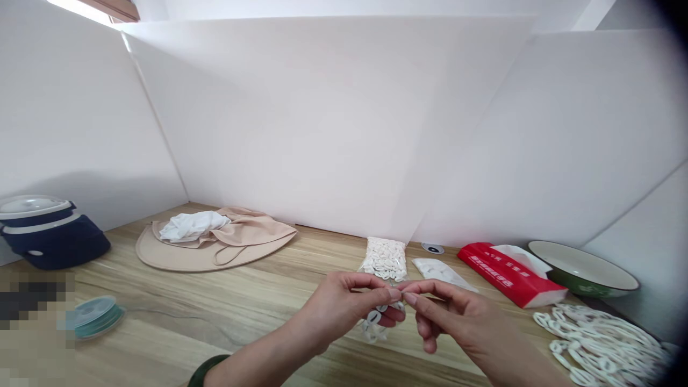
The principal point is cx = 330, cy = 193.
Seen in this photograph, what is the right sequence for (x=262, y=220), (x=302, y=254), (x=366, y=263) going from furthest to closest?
(x=262, y=220) → (x=302, y=254) → (x=366, y=263)

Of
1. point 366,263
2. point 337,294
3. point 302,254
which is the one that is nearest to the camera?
point 337,294

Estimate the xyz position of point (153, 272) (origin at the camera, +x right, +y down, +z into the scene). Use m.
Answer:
(-0.361, 0.214, 0.343)

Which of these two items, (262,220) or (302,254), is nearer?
(302,254)

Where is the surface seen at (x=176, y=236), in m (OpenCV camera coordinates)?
(-0.377, 0.140, 0.412)

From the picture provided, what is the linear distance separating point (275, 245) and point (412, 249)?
380 mm

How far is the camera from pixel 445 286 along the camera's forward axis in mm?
192

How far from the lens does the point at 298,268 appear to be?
38.0 centimetres

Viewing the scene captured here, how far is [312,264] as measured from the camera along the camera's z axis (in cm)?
39.5

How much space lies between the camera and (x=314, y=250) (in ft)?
1.452

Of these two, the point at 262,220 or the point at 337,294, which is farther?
the point at 262,220

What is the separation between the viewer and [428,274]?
0.383 meters

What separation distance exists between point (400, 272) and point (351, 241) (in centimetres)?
15.5

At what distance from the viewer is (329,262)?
1.319 feet

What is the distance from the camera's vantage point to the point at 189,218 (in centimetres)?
43.3

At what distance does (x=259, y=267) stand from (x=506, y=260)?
553mm

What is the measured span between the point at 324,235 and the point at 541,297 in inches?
18.21

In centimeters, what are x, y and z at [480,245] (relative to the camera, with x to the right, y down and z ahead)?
(38.9, 18.0, 43.3)

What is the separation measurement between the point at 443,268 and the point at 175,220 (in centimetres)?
68.1

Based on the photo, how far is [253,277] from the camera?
350 millimetres

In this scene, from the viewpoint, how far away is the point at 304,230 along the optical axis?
0.532m

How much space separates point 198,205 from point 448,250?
86.1 cm
